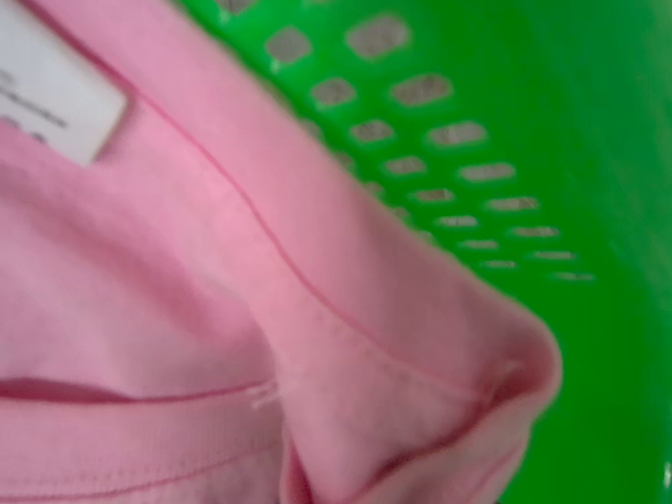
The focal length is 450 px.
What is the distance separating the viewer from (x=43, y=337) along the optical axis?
0.082m

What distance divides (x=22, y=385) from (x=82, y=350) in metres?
0.013

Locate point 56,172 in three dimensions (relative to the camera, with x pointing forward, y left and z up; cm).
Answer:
(6.9, 3.9, 1.0)

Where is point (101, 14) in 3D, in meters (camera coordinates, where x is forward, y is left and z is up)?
(0.057, 0.026, 0.025)

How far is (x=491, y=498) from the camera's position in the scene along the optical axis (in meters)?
0.073

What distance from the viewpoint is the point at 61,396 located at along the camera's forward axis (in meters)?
0.089

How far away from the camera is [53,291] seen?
77mm

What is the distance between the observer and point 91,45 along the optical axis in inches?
2.34

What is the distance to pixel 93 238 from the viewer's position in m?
0.075

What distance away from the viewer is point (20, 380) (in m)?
0.086

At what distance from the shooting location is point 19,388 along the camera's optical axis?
0.286 feet

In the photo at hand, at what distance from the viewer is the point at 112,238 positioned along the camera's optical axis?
0.076m

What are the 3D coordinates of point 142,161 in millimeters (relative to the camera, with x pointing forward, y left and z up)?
(68, 27, 12)
